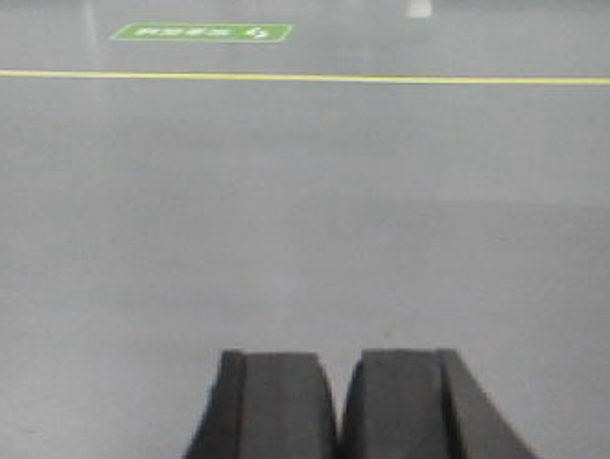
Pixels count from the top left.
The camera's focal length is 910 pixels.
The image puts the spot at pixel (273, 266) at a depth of 2.03 m.
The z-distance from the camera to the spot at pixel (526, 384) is 1.60 m.
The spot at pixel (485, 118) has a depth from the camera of 2.76 m.
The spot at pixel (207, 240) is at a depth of 2.15 m.
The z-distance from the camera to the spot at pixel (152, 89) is 3.21 m.
